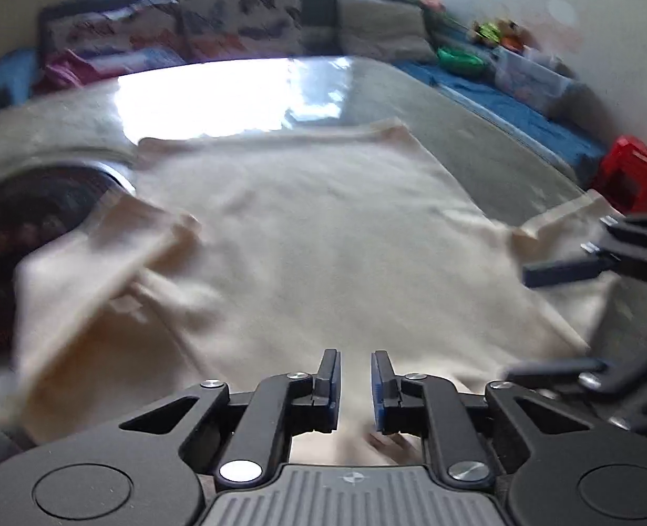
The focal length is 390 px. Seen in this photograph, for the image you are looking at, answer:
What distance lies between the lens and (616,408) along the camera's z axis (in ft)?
0.439

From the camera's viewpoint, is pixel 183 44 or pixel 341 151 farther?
pixel 183 44

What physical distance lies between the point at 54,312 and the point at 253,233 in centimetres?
14.5

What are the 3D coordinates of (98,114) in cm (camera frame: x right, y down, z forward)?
(-28.3, -18.1, 40.5)

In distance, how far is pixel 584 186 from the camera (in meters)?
1.467

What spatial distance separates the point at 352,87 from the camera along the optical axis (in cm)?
55.0

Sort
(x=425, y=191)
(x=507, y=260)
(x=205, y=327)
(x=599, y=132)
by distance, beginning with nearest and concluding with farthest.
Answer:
1. (x=205, y=327)
2. (x=507, y=260)
3. (x=425, y=191)
4. (x=599, y=132)

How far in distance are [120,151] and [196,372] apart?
0.272 m

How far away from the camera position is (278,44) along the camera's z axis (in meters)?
1.747

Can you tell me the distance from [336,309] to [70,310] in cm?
16.0

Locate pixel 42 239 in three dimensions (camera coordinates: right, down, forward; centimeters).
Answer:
(-22.3, -1.9, 25.1)

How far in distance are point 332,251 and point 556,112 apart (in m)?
2.074

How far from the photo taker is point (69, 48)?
1.246 meters

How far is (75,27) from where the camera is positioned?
1236 millimetres

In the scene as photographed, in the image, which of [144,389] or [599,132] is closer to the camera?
[144,389]

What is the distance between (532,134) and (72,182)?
1.706 meters

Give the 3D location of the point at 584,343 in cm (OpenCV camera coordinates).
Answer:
(18.5, 5.8, 23.2)

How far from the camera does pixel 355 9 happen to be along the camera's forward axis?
6.243 ft

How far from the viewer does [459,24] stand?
217.4cm

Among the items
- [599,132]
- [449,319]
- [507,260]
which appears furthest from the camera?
[599,132]

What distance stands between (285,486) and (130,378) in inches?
6.21

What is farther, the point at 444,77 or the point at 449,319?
the point at 444,77

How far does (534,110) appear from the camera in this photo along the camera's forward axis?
174.1 centimetres
